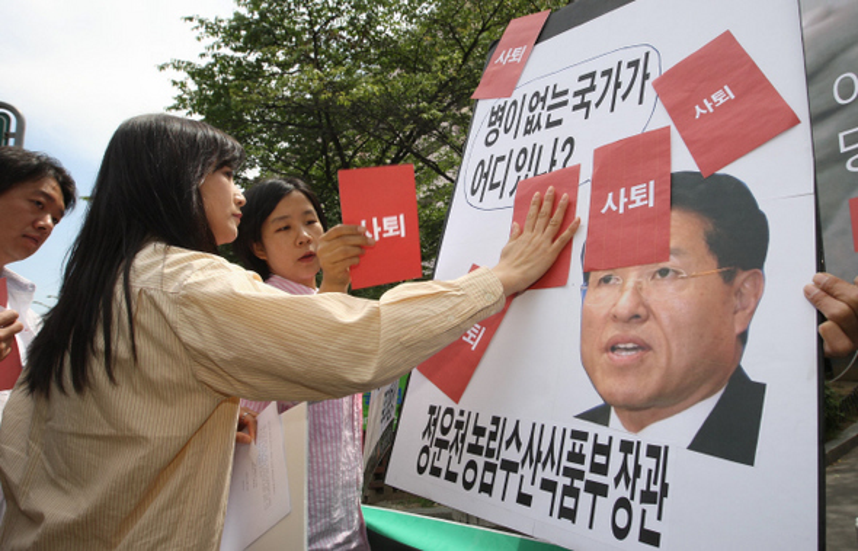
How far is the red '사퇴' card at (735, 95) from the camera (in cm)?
111.9
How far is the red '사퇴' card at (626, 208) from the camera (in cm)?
120.6
